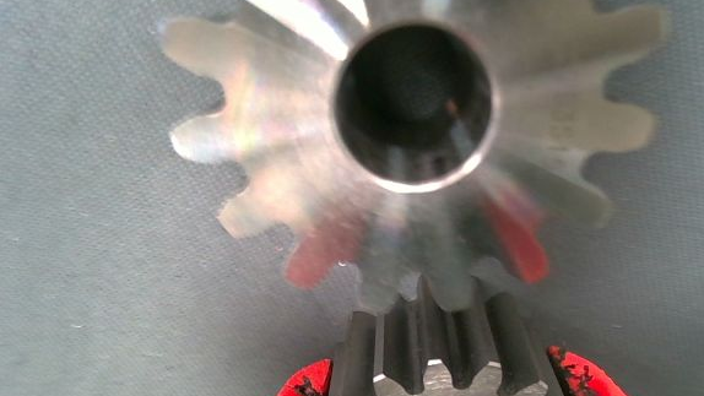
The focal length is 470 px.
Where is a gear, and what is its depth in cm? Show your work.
Pixel: (418, 109)
Opposite edges: (172, 132), (651, 132)
Size in pixels = 651 - 172 = 479 px
Real size ≈ 7.2 cm
Depth = focal length * real size / size in pixels = 470 * 7.2 / 479 = 7.1 cm
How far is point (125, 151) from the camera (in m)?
0.079
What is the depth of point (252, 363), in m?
0.102
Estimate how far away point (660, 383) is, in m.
0.107
